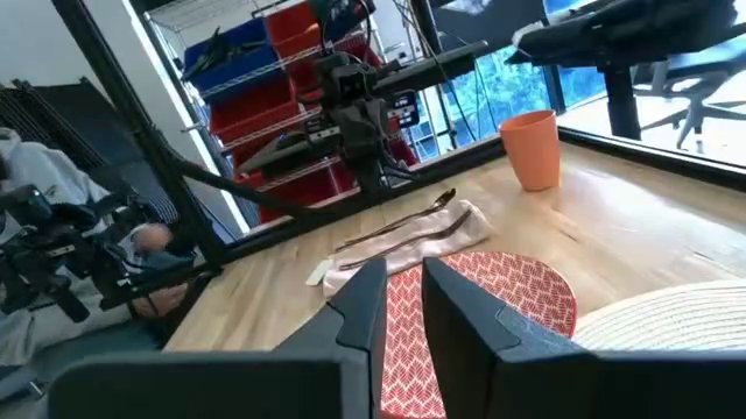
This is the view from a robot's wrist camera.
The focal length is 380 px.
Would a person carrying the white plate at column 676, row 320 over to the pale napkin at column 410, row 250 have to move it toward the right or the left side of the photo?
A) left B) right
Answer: A
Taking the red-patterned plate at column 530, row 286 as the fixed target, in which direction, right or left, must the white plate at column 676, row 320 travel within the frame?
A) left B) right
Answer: A
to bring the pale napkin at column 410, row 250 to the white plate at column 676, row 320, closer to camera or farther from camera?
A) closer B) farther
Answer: A
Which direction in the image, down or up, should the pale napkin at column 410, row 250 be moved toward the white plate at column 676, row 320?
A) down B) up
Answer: A
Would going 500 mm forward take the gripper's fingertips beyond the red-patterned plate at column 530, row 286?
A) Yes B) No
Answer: A
